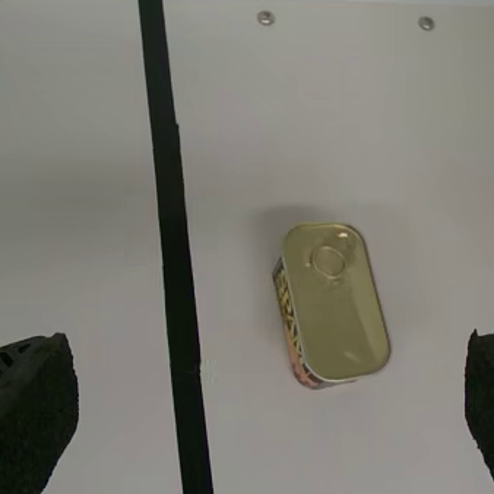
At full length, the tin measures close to 0.102 m.
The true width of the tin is 0.061 m.
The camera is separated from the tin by 0.353 m.
